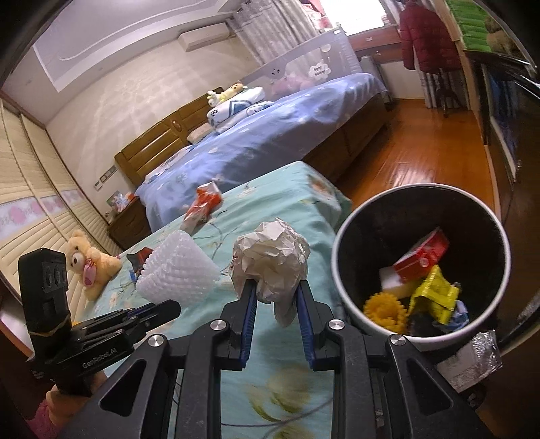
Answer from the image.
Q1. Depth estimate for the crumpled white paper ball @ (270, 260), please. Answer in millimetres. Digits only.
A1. 110

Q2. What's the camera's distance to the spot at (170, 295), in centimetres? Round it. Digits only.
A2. 16

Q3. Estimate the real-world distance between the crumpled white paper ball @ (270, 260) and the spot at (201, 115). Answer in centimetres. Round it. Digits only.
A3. 283

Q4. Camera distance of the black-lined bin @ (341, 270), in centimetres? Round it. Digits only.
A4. 21

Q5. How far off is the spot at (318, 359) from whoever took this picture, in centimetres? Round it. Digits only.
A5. 7

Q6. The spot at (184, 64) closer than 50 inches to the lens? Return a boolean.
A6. false

